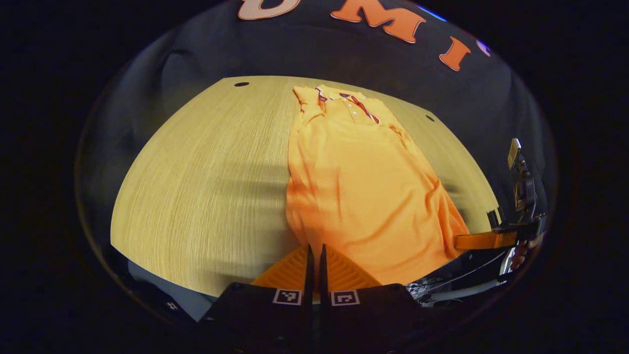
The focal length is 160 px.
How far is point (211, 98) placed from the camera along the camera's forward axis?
39.0 cm

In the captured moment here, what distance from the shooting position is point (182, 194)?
18.7 centimetres

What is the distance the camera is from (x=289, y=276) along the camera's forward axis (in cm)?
8.7

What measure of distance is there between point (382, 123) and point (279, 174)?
30.3cm

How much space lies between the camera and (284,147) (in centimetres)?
27.6

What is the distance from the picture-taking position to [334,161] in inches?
9.93

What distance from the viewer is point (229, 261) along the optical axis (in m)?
0.14

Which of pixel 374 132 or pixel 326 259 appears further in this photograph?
pixel 374 132

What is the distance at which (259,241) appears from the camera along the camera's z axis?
0.17m

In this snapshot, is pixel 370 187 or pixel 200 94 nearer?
pixel 370 187

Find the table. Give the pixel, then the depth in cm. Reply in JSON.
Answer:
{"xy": [206, 172], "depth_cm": 21.9}

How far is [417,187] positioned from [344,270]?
0.22 m

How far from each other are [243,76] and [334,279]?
0.82 meters

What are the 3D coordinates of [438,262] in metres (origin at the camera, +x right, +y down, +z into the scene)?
(0.192, 0.148, 0.154)

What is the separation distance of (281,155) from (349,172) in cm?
11.7

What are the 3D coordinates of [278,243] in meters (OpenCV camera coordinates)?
(-0.042, 0.087, 0.168)

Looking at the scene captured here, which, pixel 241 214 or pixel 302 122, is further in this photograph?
pixel 302 122

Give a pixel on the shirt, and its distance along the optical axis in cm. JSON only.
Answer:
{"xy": [362, 183], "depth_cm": 23.2}

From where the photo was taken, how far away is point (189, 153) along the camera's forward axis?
0.24 metres
